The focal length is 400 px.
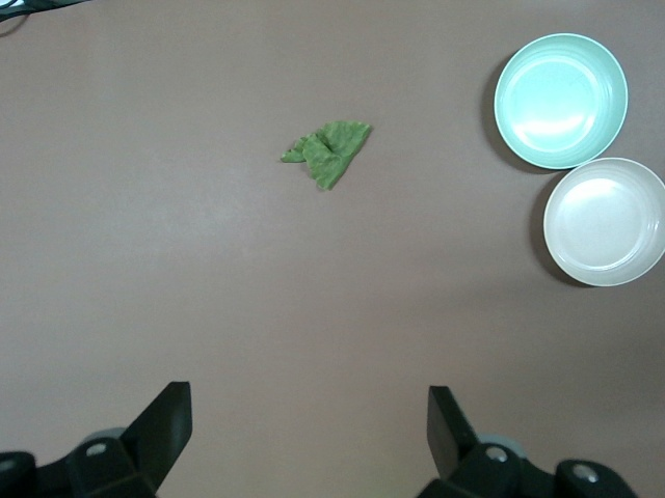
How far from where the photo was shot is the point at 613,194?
623mm

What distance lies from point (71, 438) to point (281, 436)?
1.190 ft

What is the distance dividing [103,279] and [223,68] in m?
0.395

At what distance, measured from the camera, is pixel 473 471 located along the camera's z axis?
9.8cm

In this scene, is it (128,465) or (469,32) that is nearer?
(128,465)

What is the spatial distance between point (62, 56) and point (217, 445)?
0.683 m

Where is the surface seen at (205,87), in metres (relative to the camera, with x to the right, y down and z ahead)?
(-0.206, -0.263, 0.633)

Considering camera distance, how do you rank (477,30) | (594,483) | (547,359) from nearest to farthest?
1. (594,483)
2. (477,30)
3. (547,359)

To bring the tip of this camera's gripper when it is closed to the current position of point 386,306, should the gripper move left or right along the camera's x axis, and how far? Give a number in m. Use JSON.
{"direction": "right", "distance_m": 0.092}

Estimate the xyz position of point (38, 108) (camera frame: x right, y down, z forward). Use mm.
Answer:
(-476, -233, 641)

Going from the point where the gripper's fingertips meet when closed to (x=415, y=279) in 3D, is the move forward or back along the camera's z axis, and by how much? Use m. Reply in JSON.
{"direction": "forward", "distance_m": 0.487}

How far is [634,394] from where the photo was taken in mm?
658

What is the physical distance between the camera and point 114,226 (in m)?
0.654

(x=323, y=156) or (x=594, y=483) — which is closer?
(x=594, y=483)

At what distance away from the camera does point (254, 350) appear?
0.667m

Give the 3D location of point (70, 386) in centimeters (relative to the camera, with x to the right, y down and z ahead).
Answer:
(-45.2, 22.7, 67.9)

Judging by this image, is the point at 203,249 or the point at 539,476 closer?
the point at 539,476

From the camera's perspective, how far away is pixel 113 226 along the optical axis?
65.4 centimetres

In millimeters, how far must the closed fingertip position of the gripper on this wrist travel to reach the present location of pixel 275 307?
504

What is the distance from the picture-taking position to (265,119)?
636mm

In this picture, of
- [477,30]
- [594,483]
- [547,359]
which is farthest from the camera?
[547,359]

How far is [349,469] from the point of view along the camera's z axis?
0.679 meters

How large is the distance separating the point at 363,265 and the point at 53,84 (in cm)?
57.3

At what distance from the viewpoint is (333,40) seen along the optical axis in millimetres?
623

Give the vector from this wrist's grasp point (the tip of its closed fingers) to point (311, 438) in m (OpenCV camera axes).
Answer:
(-0.031, 0.250, 0.512)

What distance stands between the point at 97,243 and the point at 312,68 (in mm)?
449

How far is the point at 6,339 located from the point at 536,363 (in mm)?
886
